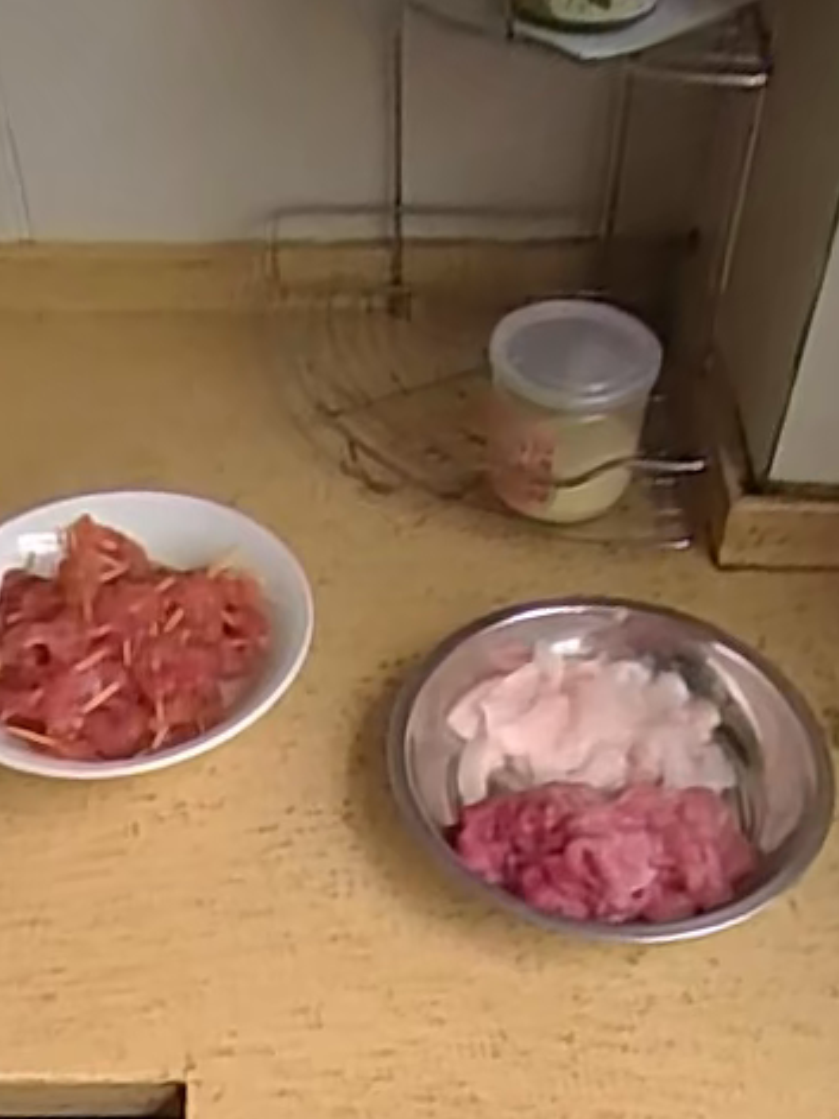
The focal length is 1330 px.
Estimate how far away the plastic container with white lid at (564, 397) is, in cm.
73.4
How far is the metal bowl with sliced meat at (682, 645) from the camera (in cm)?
62.4
